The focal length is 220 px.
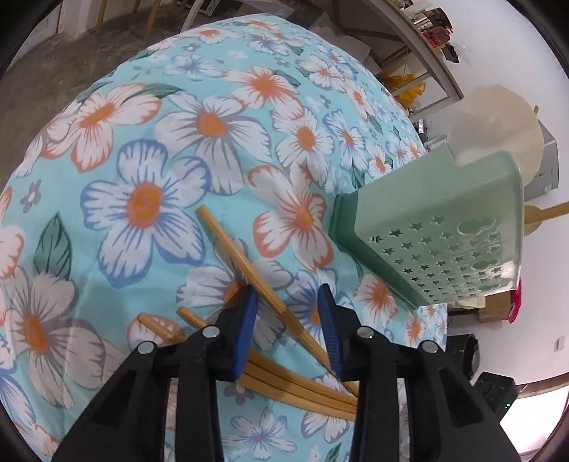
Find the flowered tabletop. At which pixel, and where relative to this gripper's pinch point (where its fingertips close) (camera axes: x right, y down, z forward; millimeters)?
(178,107), offset (-55, -104, -41)

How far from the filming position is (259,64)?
14.5 centimetres

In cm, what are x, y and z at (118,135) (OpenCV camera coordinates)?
(-8.1, -5.1, 7.4)

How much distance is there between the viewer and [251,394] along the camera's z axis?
0.095 meters

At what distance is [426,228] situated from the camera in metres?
0.118

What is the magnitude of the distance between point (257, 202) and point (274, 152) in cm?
3.4

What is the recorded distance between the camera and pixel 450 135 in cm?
9.9

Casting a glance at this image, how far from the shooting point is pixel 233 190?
111 mm

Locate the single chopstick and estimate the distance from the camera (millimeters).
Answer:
(227,245), 102 millimeters

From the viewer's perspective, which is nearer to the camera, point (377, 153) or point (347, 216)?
point (347, 216)

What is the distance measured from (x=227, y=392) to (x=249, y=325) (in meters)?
0.042

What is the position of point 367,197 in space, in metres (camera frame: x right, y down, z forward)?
(0.063, -0.031, 0.155)

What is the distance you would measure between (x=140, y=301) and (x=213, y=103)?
0.111 m

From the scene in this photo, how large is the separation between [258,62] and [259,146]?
0.352 ft

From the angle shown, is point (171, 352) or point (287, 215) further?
point (287, 215)

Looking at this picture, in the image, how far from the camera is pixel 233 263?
4.10 inches

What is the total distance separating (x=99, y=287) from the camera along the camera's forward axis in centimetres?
6.6

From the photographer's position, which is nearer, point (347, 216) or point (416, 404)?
point (416, 404)

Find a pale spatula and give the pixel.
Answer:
(498, 120)

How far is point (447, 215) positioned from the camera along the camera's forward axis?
101 millimetres
